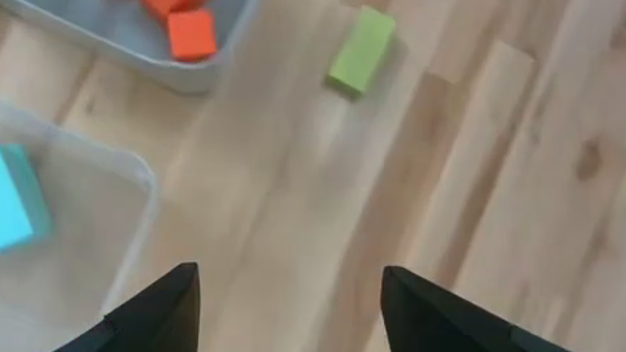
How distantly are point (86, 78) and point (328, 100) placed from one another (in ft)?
0.57

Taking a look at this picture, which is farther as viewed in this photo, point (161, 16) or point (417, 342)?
point (161, 16)

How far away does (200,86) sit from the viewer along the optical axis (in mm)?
313

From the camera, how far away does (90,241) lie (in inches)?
11.82

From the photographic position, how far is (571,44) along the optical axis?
0.39 m

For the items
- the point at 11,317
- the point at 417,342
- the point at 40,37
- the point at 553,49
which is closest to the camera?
the point at 417,342

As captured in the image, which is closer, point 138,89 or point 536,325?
point 138,89

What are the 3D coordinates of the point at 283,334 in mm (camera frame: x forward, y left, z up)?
(317, 21, -113)

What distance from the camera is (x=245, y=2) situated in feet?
1.12

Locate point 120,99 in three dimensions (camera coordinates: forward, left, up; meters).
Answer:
(0.316, 0.138, 0.055)

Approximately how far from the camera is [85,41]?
0.952 ft

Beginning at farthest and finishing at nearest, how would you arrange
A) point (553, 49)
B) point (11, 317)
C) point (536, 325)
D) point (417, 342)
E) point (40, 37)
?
point (553, 49), point (536, 325), point (40, 37), point (11, 317), point (417, 342)

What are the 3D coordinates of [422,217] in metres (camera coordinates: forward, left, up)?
(0.349, -0.081, -0.031)

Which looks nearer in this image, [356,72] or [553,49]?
[356,72]

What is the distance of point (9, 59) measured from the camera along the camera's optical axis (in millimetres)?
304

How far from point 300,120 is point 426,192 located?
109 mm

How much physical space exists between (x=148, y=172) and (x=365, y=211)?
0.522 ft

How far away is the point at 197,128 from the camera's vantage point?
324 millimetres

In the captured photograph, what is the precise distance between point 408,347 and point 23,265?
11.61 inches

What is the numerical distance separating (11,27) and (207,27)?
0.471 feet

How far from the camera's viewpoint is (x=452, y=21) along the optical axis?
374mm

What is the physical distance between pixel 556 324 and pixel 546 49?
214 mm

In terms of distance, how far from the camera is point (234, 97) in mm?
333
